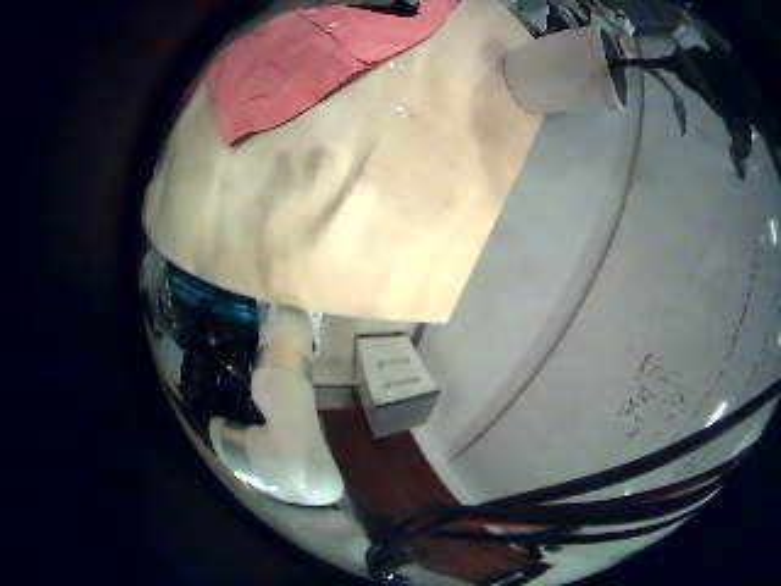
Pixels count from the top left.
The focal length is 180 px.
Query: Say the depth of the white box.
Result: 31.2 inches
